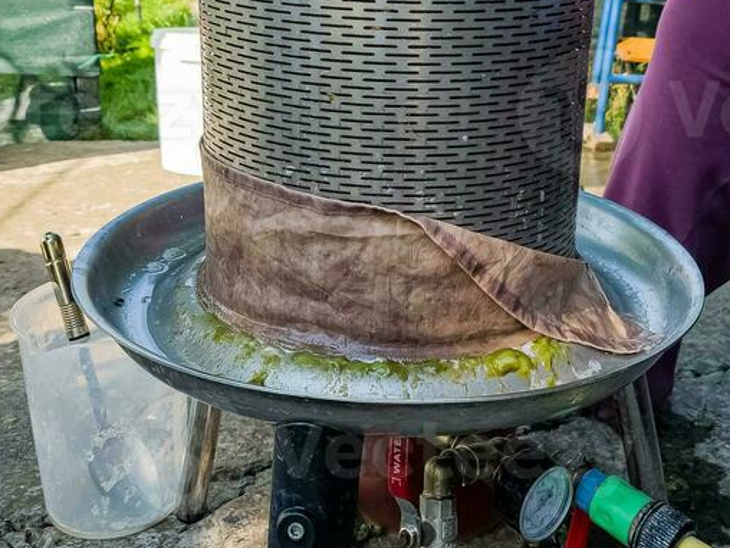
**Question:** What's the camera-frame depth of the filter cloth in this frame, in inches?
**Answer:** About 29.6 inches

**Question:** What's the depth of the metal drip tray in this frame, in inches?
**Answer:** About 28.5 inches

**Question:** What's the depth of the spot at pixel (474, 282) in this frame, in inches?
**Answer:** About 29.7 inches

